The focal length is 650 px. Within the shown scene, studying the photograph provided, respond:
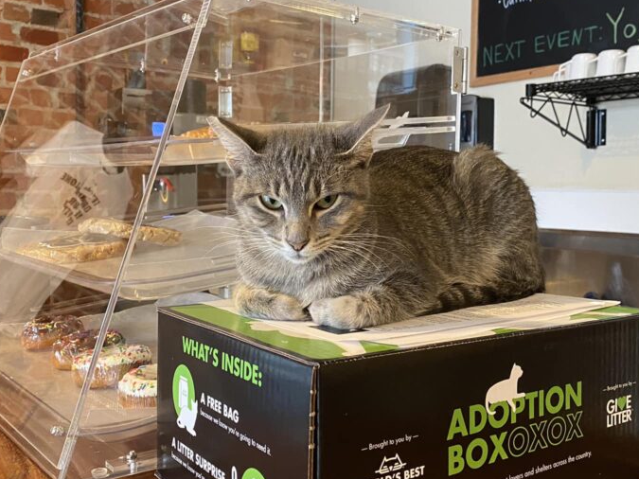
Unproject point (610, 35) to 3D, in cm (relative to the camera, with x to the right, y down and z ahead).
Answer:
(101, -71, 214)

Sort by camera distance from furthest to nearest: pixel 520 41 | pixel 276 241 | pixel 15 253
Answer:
pixel 520 41, pixel 15 253, pixel 276 241

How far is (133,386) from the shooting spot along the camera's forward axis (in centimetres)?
87

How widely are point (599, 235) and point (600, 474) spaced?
5.13 ft

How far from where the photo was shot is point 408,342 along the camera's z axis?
568mm

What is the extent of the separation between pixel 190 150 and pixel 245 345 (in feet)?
1.35

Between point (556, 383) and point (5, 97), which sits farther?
point (5, 97)

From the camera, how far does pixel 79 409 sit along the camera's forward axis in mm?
763

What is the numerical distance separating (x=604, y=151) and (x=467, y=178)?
4.22 feet

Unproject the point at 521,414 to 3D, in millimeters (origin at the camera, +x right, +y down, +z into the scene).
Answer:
(199, 172, 623)

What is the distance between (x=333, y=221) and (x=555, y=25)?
189cm

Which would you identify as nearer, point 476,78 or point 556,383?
point 556,383

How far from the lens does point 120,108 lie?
3.44 feet

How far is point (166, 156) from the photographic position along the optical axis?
0.85 metres

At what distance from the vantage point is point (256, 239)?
899 millimetres

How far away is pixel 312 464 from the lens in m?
0.50

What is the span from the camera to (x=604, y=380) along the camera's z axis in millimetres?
686

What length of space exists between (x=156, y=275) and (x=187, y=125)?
0.21 metres

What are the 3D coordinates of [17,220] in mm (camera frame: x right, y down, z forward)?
(-566, -37, 1277)

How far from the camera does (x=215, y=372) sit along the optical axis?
641 mm

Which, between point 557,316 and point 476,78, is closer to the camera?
point 557,316

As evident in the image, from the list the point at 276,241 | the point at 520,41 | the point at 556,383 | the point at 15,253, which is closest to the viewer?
the point at 556,383

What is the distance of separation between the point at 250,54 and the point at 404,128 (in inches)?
17.2
